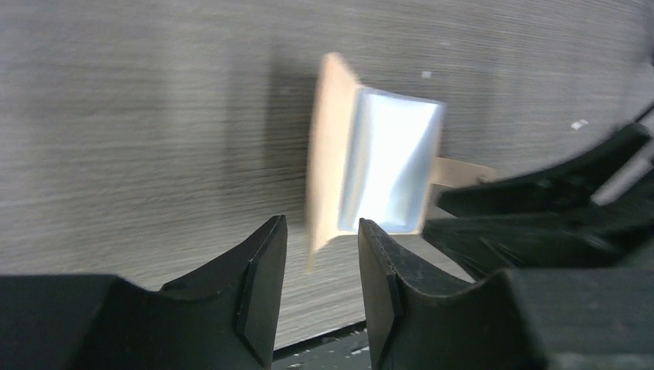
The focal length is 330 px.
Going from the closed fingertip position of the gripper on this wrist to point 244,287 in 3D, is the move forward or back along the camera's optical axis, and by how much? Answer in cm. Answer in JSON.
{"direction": "back", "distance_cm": 7.3}

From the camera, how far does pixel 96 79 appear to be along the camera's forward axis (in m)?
0.15

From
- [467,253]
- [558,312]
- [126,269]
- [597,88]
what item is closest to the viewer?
[558,312]

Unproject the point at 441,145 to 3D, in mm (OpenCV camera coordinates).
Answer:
(93, -33, 270)

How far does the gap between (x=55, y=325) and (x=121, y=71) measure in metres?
0.16

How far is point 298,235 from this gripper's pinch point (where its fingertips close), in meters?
0.08

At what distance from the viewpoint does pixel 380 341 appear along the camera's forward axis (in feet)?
0.29

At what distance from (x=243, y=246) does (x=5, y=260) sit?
0.13m

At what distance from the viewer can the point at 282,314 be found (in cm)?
22.8

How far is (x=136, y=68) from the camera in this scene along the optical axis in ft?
0.53

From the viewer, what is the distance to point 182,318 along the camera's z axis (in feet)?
0.15

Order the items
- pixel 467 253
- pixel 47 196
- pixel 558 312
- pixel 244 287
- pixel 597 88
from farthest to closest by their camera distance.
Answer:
pixel 597 88, pixel 467 253, pixel 47 196, pixel 244 287, pixel 558 312

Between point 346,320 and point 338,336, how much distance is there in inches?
0.55

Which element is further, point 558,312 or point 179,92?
point 179,92

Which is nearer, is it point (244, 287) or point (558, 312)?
point (558, 312)

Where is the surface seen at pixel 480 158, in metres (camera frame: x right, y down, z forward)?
(0.138, -0.024, 0.297)

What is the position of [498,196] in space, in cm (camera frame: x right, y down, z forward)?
(11.7, 0.7, 22.6)

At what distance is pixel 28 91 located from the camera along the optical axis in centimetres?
14.5

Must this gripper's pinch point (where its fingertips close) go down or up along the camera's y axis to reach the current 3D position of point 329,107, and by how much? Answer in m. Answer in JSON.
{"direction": "up", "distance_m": 0.067}

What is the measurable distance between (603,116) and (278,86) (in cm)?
40.3

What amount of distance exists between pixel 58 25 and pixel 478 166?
298 mm

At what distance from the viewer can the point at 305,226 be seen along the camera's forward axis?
22.5 centimetres

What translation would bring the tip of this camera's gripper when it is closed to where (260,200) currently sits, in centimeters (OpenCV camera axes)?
(-3.8, -0.9, 5.6)

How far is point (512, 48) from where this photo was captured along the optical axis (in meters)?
0.29

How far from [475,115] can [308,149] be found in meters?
0.16

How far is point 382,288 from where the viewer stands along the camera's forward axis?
84 mm

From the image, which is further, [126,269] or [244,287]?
[126,269]
